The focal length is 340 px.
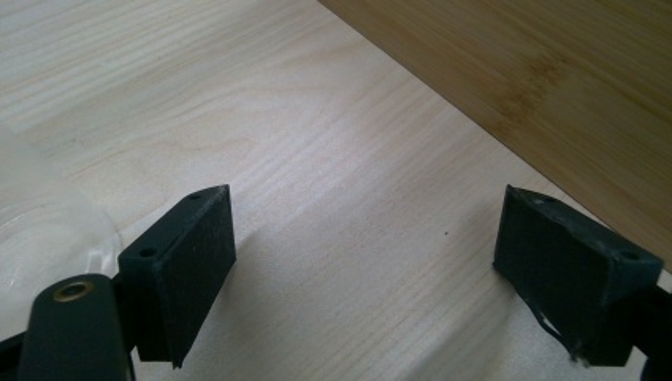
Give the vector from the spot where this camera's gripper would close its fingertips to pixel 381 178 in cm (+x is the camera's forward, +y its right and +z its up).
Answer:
(0.3, 0.5, 1.0)

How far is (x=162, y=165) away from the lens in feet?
0.390

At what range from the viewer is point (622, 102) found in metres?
0.084

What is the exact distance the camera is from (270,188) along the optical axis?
0.114m

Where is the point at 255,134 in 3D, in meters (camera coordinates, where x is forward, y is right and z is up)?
(0.125, -0.028, 0.020)

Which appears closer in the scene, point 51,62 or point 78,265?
point 78,265

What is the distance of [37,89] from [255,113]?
0.091m

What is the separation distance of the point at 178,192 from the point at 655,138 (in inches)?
5.30

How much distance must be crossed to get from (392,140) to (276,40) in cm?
7.0

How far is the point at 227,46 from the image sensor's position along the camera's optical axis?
0.147 meters

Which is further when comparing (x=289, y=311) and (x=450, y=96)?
(x=450, y=96)

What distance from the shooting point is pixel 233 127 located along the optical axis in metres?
0.126

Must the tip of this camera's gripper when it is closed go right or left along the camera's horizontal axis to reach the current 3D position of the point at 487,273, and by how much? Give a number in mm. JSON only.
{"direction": "right", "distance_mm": 34}

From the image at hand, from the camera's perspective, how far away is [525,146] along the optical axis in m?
0.115

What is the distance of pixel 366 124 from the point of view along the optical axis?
126 millimetres

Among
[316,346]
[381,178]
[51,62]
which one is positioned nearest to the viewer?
[316,346]

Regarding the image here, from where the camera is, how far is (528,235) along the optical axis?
0.078m

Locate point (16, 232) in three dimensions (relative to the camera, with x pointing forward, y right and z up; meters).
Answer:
(0.107, -0.100, -0.013)

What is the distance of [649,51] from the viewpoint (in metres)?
0.075

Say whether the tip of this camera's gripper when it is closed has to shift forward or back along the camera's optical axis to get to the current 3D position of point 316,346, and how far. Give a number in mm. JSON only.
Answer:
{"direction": "back", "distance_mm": 21}

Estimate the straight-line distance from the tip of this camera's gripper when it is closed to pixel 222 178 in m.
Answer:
0.050

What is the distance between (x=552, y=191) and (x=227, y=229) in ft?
0.338

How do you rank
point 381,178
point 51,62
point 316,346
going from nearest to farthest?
point 316,346 < point 381,178 < point 51,62

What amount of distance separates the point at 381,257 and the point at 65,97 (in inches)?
5.39

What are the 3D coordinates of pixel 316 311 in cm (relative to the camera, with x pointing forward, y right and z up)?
(9.5, -0.5, -3.4)

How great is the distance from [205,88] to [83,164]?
0.168ft

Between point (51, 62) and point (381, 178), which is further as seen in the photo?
point (51, 62)
